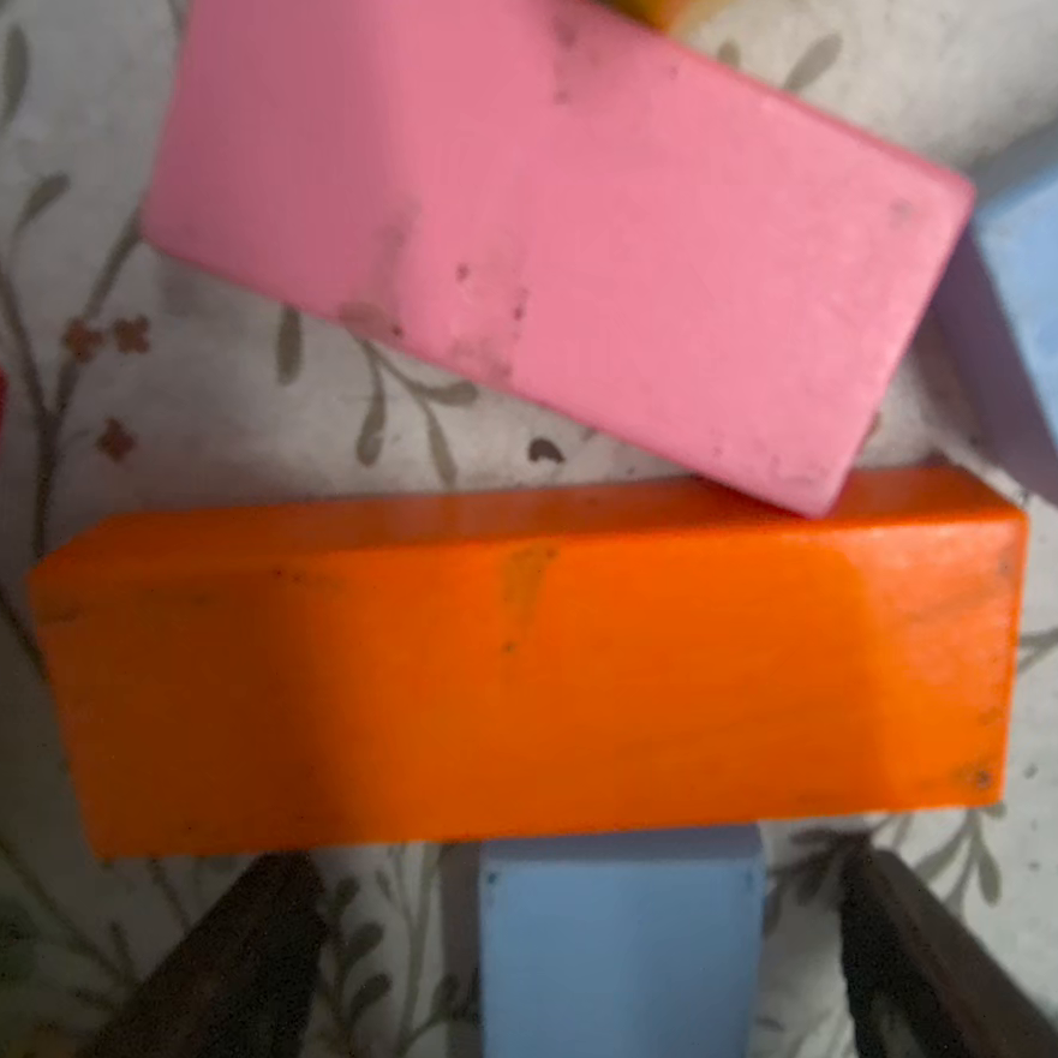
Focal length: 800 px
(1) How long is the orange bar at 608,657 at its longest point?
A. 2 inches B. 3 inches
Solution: B. 3 inches
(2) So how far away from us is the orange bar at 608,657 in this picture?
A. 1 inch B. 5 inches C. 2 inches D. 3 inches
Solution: D. 3 inches
